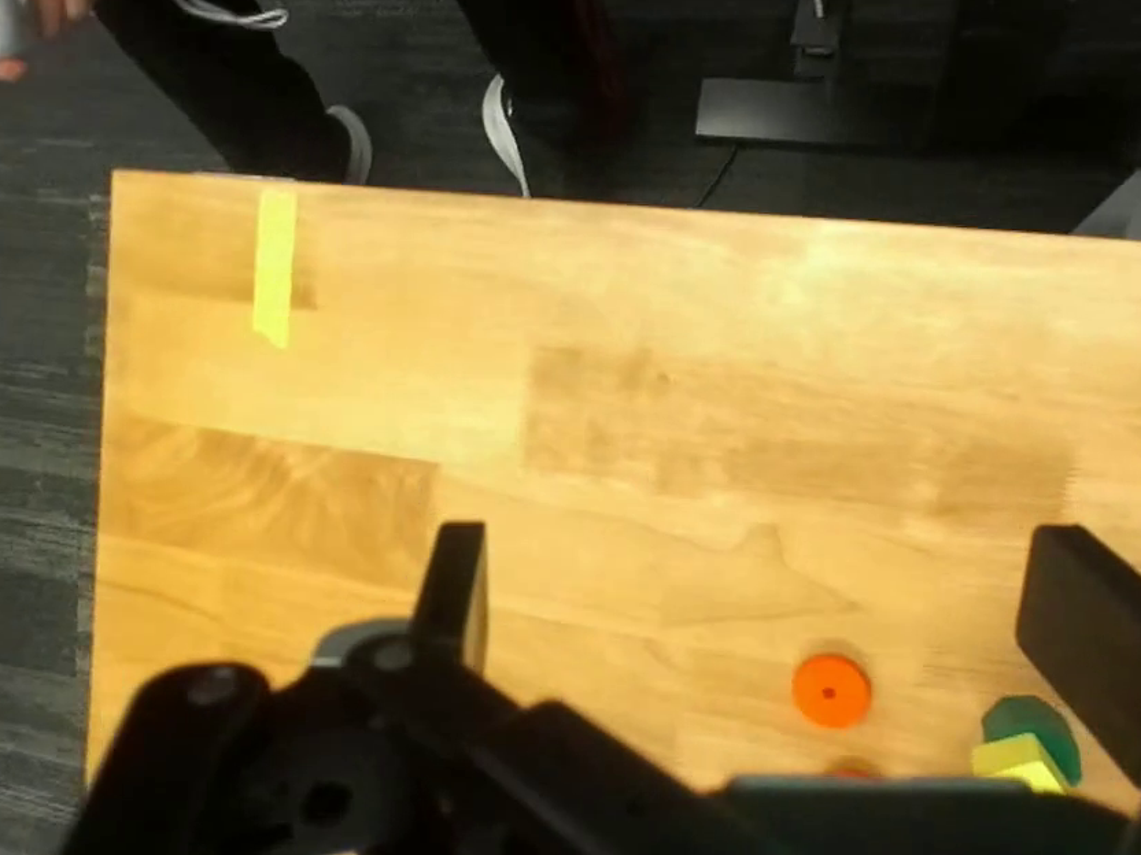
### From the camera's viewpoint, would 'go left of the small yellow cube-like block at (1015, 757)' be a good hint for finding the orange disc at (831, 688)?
yes

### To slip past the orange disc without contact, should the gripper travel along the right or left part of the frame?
left

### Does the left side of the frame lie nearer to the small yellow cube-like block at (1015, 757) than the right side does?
no

